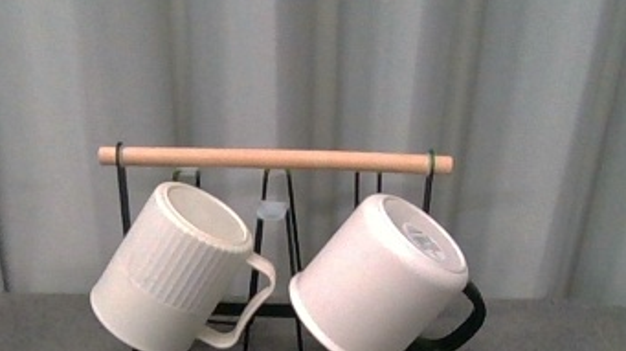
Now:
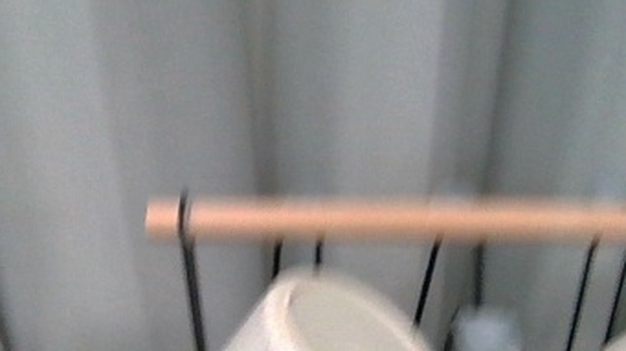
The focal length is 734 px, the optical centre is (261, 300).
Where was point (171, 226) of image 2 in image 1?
[111, 156]
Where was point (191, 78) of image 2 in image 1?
[137, 94]
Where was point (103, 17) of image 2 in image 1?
[87, 55]
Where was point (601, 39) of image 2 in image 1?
[379, 85]
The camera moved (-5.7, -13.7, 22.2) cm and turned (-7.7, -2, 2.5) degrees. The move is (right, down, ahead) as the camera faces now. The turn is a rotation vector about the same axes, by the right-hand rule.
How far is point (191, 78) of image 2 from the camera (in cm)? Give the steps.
Match in image 1: (137, 94)
Lens distortion: small
Corrected for the turn = (137, 94) rotated by (7.7, 2, -2.5) degrees = (146, -10)
Disparity in y = -10 - 78 = -88 px
Pixels from centre = -10 - 300 = -310 px
Depth = (focal length * move down - pixels from centre * move ahead) / disparity = (734 * (-13.7) - (-310) * 22.2) / (-88) = (-10055.8 - (-6882)) / (-88) = -3173.8 / (-88) = 36.1 cm
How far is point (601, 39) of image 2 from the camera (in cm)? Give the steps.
Match in image 1: (379, 85)
Lens distortion: small
Corrected for the turn = (379, 85) rotated by (7.7, 2, -2.5) degrees = (400, -35)
Disparity in x = 400 - 601 = -201 px
Pixels from centre = 400 - 261 = 139 px
Depth = (focal length * move right - pixels from centre * move ahead) / disparity = (734 * (-5.7) - 139 * 22.2) / (-201) = (-4183.8 - 3085.8) / (-201) = -7269.6 / (-201) = 36.2 cm
